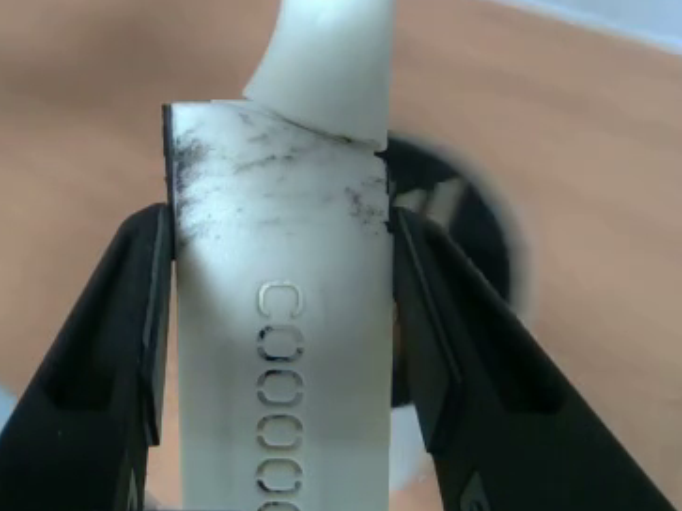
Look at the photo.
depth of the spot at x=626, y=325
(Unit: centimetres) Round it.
Approximately 50 cm
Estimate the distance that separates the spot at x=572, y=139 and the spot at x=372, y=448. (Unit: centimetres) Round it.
Approximately 52 cm
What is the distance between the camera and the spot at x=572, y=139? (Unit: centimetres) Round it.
Approximately 60 cm
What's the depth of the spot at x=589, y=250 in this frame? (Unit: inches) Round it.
Approximately 21 in
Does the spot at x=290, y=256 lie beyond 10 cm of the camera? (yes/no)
Yes
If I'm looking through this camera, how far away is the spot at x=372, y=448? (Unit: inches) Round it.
Approximately 6 in
